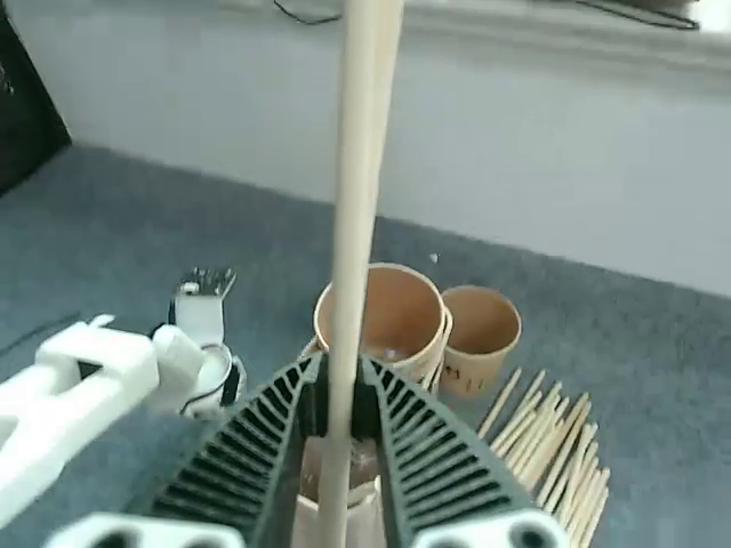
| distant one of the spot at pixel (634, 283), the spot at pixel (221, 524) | the spot at pixel (634, 283) |
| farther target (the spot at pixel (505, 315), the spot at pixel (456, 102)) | the spot at pixel (456, 102) |
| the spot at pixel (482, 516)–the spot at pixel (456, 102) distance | 0.47 m |
